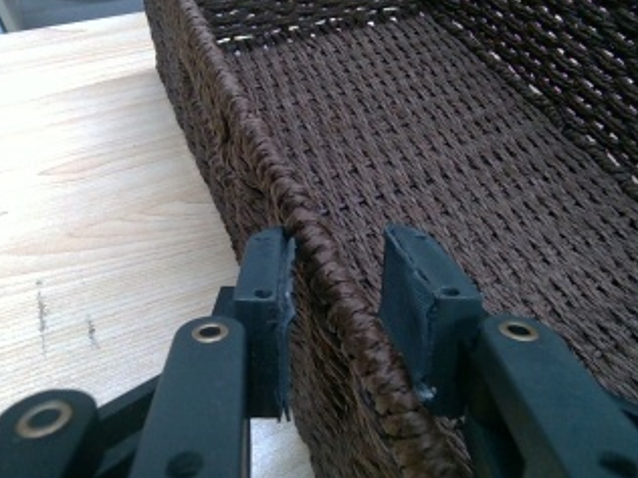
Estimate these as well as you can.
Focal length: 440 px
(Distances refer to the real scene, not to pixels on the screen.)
straight-line distance the point at (x=600, y=75) to the point at (x=632, y=109)	2.9 cm
real distance the point at (x=324, y=168) to the point at (x=449, y=192)	7.2 cm
far object the point at (x=600, y=75) vs the point at (x=328, y=33)	the point at (x=328, y=33)
foreground pick, the point at (x=73, y=19) vs the point at (x=612, y=192)	the point at (x=612, y=192)
the point at (x=449, y=192) depth value	25.3 cm
